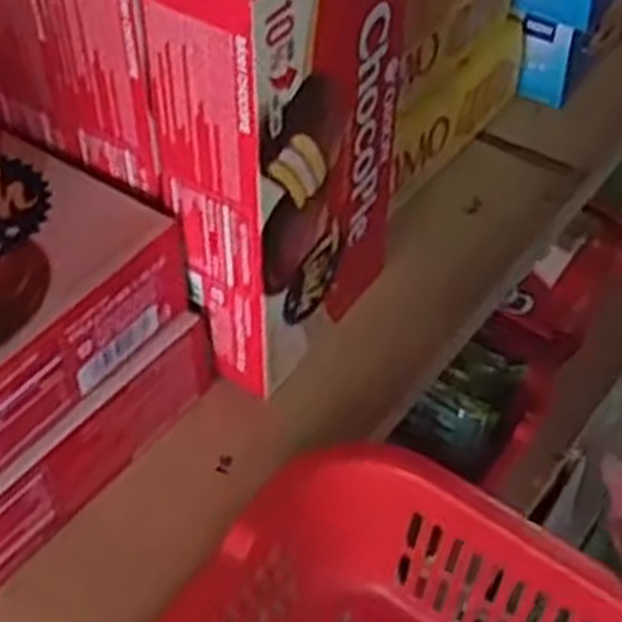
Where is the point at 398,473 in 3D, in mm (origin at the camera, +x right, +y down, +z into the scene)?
(40, 75, 499)

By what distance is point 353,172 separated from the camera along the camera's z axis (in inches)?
19.98

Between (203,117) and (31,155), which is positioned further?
(31,155)

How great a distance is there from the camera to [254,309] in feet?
1.633

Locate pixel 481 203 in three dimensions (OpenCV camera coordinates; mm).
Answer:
(105, -67, 653)

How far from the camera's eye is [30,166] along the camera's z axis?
506 mm

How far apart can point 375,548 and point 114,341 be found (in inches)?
6.61

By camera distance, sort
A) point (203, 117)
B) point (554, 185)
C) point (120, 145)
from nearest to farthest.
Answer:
point (203, 117) → point (120, 145) → point (554, 185)

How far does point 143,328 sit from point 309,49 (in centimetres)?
15.5

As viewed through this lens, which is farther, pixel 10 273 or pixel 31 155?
pixel 31 155

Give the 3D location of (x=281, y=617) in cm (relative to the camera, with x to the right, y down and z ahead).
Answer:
(-1.5, 15.3, 53.9)

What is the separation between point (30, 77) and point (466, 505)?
0.940ft

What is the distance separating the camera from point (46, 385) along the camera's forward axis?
0.447m

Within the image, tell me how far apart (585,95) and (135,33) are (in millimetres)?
523

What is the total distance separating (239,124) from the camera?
0.411m

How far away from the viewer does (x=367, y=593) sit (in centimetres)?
55.6

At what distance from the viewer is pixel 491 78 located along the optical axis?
68.3 centimetres

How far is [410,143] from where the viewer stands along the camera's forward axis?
2.037ft

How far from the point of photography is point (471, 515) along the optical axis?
491 millimetres

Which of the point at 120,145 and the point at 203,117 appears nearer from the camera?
the point at 203,117

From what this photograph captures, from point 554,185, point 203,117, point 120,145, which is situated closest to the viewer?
point 203,117

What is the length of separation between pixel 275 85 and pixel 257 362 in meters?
0.173

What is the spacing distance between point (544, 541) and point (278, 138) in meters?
0.215
